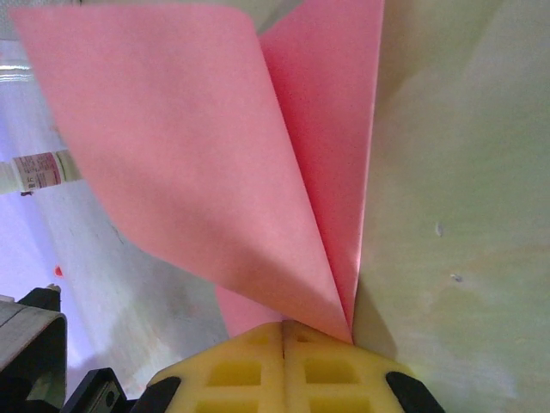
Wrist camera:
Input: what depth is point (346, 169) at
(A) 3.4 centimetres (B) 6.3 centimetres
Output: (B) 6.3 centimetres
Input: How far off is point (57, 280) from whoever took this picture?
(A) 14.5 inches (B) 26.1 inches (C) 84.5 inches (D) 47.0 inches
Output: (B) 26.1 inches
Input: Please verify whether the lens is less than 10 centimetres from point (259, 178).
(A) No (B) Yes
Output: (B) Yes
